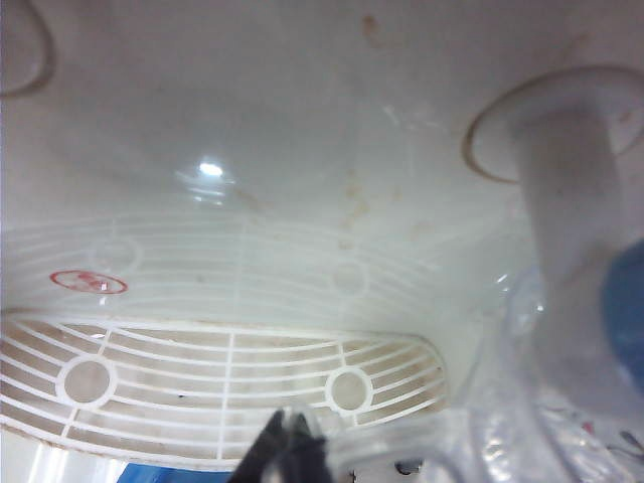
Please estimate how far point <153, 224> lies from point <129, 239>. Give it in centimetres. Leave out the unit.
1.6
Which is nearer in depth, point <129, 239> or point <574, 81>?
point <574, 81>
What's the depth to point <291, 17> in centimetres? Leave out the unit.
6.5
Estimate depth: point <494, 260>. Give it in centimetres. Leave out the unit.
14.5
Which is closer to where the photo was taken from, point <153, 224> or point <325, 97>?
point <325, 97>
How far do you reckon point <574, 81> is from point <342, 361> in centimetres? Leave out the unit.
18.8
